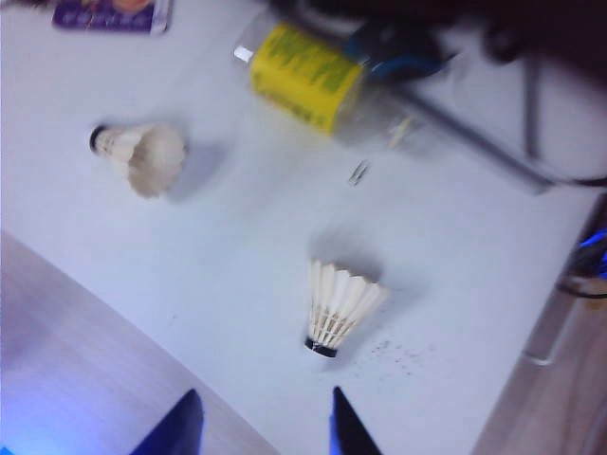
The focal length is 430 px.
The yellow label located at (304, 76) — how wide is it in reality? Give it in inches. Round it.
3 in

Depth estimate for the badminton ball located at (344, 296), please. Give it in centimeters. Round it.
32 cm

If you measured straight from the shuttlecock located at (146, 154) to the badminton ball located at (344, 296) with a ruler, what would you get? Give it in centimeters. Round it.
21 cm

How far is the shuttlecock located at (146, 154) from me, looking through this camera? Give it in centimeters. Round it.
37 cm

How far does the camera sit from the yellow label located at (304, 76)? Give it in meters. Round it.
0.35 m

